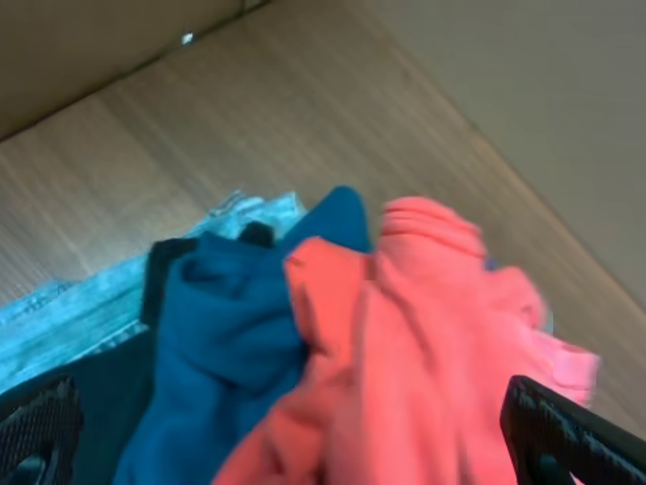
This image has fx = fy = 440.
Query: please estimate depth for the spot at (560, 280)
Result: 0.435 meters
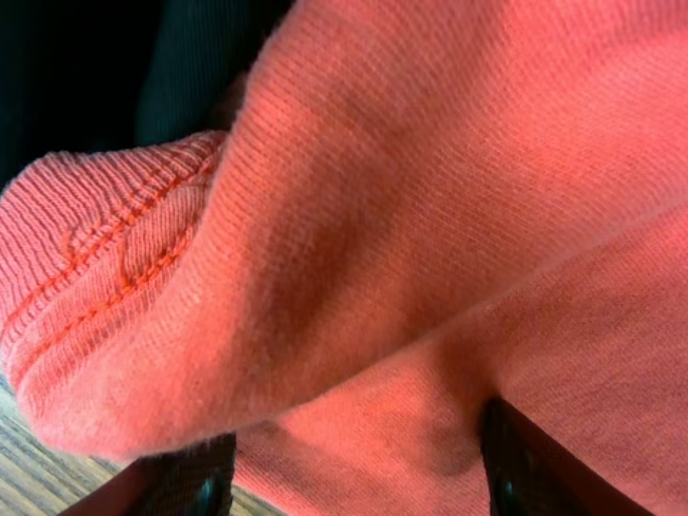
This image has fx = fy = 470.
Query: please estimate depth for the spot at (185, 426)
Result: 0.066 meters
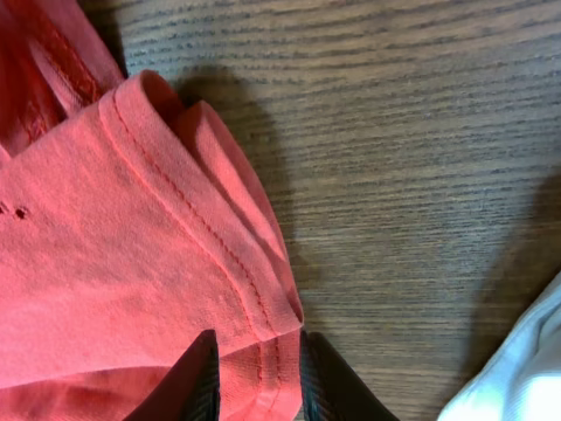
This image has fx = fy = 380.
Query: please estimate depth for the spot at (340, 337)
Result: 0.128 meters
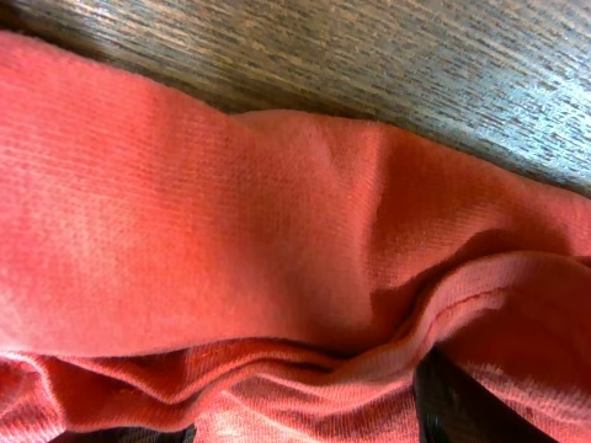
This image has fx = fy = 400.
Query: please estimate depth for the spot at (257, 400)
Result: 0.089 meters
